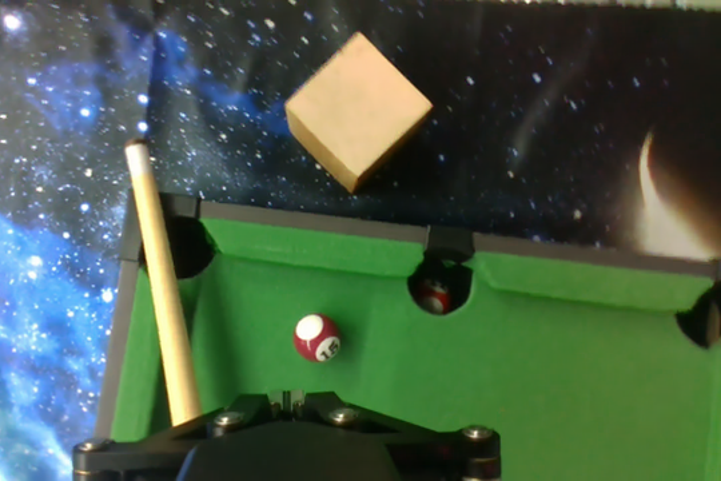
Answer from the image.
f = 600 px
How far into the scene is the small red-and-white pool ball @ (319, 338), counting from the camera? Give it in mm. 301
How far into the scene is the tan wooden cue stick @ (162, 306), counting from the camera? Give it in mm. 299
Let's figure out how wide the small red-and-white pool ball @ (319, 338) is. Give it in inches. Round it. 1
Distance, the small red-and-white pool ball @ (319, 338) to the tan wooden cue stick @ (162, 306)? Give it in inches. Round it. 3
